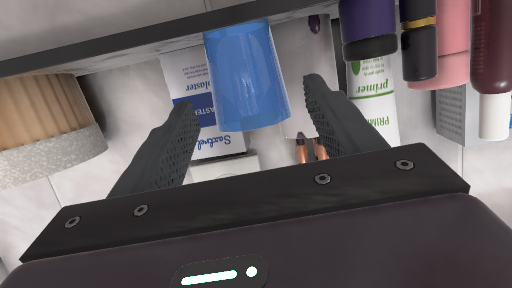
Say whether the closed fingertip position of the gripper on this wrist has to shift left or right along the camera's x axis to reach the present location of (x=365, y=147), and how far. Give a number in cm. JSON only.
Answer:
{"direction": "right", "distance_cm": 4.3}

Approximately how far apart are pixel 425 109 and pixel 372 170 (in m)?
0.276

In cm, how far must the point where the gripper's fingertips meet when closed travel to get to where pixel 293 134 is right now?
7.6

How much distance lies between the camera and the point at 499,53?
0.169 m

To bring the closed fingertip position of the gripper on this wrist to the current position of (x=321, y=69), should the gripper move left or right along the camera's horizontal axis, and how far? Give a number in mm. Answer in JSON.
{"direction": "right", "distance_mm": 60}

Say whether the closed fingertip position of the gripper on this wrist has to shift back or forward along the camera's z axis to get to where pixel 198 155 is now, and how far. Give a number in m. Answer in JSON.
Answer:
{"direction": "forward", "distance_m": 0.095}

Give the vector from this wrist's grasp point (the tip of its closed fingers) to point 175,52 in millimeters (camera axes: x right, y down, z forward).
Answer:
(-71, -58, 66)

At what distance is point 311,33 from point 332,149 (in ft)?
0.449

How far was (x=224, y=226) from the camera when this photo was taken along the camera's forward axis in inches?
2.46

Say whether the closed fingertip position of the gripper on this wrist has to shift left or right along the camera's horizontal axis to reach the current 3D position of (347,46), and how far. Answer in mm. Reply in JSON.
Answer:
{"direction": "right", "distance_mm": 64}

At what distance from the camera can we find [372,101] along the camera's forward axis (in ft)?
0.812

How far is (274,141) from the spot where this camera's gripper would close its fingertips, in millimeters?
130

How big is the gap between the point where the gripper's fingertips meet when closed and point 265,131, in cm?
12.4

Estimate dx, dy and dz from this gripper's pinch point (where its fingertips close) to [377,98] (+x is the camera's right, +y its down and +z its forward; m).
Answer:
(0.118, -0.014, 0.062)

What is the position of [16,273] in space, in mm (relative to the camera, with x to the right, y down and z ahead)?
(-56, 31, 62)

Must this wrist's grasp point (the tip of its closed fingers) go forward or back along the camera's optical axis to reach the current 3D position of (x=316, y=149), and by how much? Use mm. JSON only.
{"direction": "forward", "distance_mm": 98}

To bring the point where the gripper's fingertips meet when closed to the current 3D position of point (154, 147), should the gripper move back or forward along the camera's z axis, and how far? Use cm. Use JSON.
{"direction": "back", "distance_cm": 5.6}

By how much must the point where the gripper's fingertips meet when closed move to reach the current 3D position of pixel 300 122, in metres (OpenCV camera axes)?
(0.045, 0.009, 0.054)

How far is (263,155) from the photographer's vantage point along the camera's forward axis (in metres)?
0.314

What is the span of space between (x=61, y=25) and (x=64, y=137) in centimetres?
13.6
